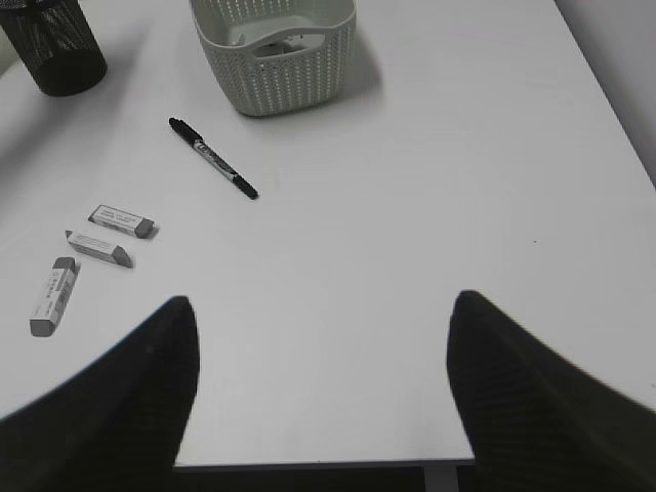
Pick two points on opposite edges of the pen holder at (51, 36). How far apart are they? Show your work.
True size ≈ 7.5 cm
Edge pixels: (19, 56), (87, 24)
Apparent size = √((87 − 19)² + (56 − 24)²) = 75 px
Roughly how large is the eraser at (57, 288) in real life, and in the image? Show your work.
True size ≈ 6.5 cm
Edge pixels: (37, 336), (71, 258)
Apparent size = √((71 − 37)² + (336 − 258)²) = 85 px
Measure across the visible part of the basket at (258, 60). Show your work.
True size ≈ 13.9 cm
Edge pixels: (207, 58), (352, 58)
Apparent size = 352 − 207 = 145 px
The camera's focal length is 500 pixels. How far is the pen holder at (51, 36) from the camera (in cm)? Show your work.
Distance from the camera = focal length × true size / apparent size = 500 × 7.5 / 75 = 50.0 cm
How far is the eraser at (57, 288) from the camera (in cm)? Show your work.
Distance from the camera = focal length × true size / apparent size = 500 × 6.5 / 85 = 38.2 cm
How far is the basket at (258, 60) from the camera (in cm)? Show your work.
Distance from the camera = focal length × true size / apparent size = 500 × 13.9 / 145 = 47.9 cm
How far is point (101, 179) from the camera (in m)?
0.476
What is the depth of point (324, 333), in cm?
36.8
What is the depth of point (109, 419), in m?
0.075
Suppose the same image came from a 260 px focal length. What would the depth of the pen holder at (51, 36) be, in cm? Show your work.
Distance from the camera = focal length × true size / apparent size = 260 × 7.5 / 75 = 26.0 cm
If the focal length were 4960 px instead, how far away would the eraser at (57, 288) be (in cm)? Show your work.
Distance from the camera = focal length × true size / apparent size = 4960 × 6.5 / 85 = 379.3 cm
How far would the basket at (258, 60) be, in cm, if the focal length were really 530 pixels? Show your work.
Distance from the camera = focal length × true size / apparent size = 530 × 13.9 / 145 = 50.8 cm
